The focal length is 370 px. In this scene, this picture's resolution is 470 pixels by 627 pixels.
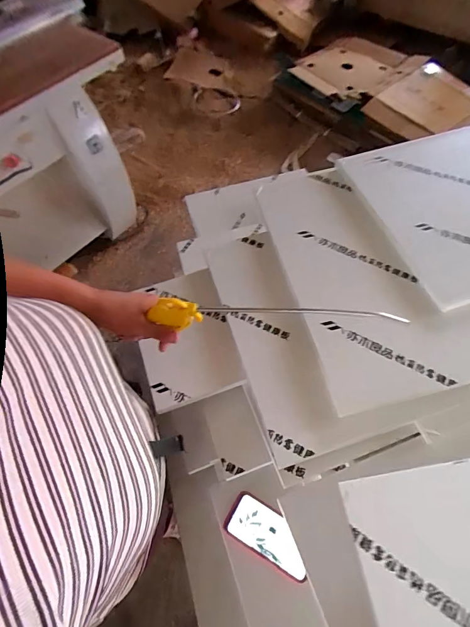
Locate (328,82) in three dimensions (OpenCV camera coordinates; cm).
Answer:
(58.1, -142.8, 225.8)

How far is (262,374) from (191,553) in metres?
0.56

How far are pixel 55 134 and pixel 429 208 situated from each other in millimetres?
1350

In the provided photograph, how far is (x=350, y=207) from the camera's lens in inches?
29.86

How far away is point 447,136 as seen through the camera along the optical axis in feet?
2.62

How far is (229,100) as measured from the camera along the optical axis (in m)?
2.50

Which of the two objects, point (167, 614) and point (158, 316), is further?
point (167, 614)

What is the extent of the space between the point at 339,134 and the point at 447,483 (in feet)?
7.12

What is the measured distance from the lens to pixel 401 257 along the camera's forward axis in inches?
28.08

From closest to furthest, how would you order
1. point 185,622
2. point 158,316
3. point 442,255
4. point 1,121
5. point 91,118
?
point 158,316, point 442,255, point 185,622, point 1,121, point 91,118

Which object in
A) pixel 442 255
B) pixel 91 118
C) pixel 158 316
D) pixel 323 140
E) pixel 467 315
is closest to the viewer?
pixel 158 316

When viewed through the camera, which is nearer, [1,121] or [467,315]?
[467,315]

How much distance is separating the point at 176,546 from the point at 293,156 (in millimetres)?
1962

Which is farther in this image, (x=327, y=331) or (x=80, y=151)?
(x=80, y=151)

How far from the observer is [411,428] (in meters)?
0.57

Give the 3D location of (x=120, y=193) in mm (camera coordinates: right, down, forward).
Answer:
(-546, -570, 1739)

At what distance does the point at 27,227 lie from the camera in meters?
1.50

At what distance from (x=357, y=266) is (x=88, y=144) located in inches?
49.27

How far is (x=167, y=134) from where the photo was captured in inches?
97.63

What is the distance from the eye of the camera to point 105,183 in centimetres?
161.9

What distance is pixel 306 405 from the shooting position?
23.01 inches

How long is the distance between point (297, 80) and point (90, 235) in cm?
156.5

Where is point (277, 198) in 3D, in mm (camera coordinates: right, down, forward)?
(93, -252, 800)
